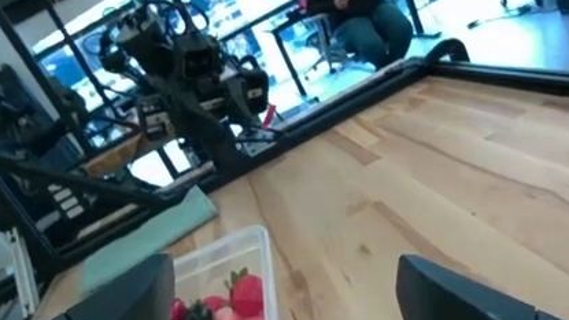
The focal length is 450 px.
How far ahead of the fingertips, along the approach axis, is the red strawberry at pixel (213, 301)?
0.248 m
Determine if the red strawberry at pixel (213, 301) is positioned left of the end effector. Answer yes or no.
yes
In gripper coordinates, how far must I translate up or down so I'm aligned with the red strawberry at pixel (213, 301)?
0.171 m down
